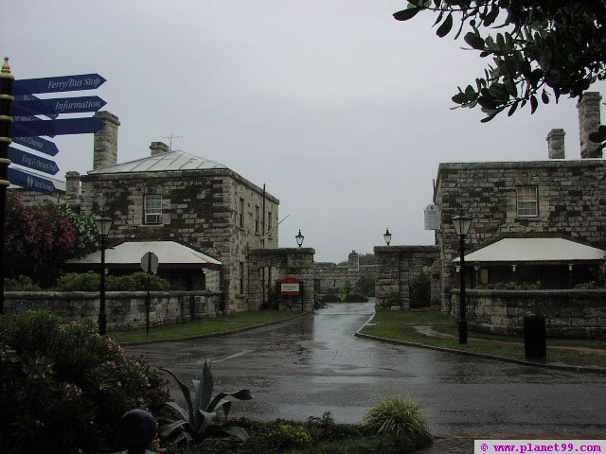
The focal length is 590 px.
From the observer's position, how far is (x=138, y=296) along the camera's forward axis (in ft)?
69.8

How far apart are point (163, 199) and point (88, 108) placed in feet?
81.5

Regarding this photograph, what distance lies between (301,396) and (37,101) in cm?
594

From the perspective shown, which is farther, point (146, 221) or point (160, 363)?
point (146, 221)

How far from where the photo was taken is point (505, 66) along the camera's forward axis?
149 inches

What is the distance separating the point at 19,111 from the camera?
659 centimetres

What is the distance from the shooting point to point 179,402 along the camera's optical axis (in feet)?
29.7

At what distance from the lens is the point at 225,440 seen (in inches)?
249

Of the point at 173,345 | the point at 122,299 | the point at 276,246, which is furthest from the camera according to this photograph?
the point at 276,246

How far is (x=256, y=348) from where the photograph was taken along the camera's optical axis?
16625 mm

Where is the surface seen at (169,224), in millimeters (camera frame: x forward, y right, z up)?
(31047, -6966, 124)

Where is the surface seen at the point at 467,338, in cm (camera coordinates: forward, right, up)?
(1752, 485, -329)

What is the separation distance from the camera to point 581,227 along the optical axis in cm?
2783

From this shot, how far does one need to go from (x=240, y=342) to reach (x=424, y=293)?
21.5 m

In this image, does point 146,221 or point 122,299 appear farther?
point 146,221

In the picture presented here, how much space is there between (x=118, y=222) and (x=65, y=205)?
10.3 ft

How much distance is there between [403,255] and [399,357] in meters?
19.1

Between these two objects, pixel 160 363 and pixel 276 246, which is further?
pixel 276 246

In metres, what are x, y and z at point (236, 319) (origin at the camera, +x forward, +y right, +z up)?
(27.17, -3.06, -4.23)

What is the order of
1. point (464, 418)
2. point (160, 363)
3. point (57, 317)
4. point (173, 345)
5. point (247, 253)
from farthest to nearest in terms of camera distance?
point (247, 253)
point (173, 345)
point (160, 363)
point (464, 418)
point (57, 317)

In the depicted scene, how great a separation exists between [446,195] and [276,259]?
10.8 m

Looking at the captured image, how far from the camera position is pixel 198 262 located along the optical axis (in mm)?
27312

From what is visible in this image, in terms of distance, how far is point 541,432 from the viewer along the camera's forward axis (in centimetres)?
702
